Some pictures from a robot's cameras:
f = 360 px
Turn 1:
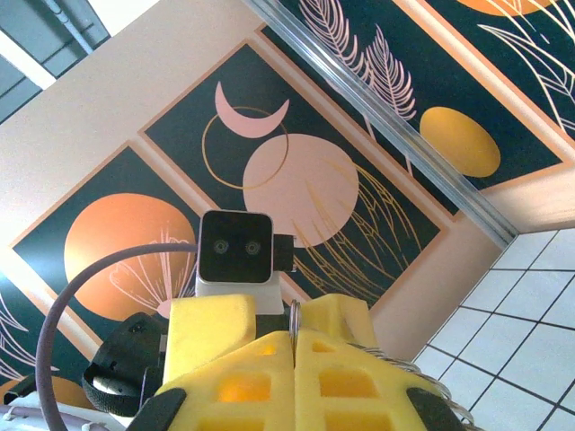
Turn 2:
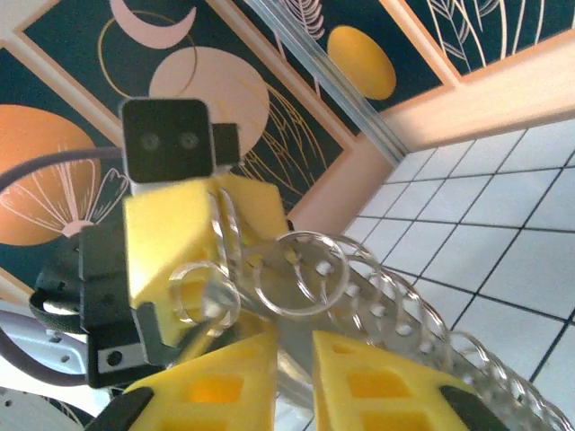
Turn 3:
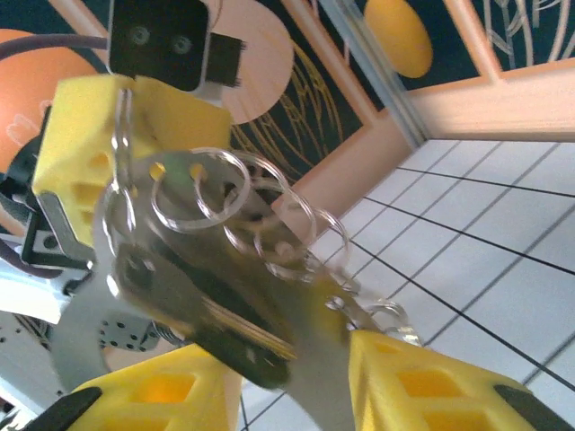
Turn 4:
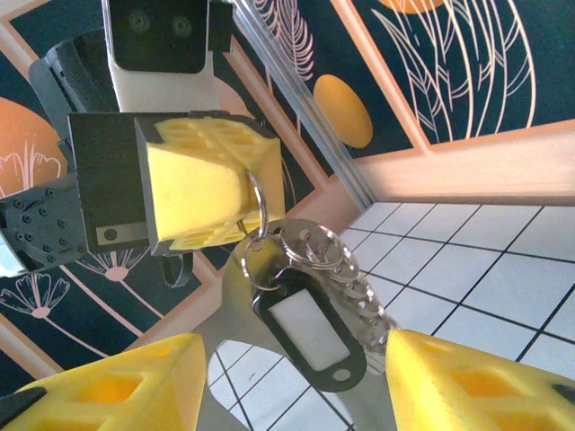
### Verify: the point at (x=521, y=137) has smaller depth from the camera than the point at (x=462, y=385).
Nope

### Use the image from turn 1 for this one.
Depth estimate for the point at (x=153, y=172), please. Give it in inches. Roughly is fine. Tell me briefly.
Roughly 30 inches.

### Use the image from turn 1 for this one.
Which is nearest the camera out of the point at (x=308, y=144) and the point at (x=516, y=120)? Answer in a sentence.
The point at (x=516, y=120) is closer.

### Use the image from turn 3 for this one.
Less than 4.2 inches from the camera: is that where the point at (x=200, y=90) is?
Nope

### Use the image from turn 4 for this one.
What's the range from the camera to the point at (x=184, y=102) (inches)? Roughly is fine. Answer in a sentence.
It's roughly 7 inches from the lens.

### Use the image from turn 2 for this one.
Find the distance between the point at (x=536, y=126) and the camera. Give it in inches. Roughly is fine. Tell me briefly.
Close to 21 inches.

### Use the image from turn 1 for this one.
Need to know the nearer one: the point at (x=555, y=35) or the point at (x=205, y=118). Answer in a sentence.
The nearer one is the point at (x=555, y=35).

